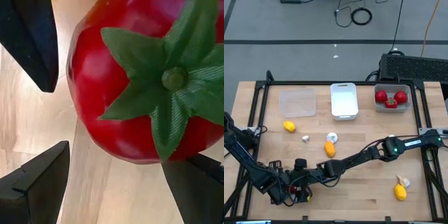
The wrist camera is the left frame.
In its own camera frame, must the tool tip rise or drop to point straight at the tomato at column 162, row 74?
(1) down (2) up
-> 2
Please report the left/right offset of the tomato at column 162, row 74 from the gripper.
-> Right 8 millimeters
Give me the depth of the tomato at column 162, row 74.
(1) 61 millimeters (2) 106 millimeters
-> 1
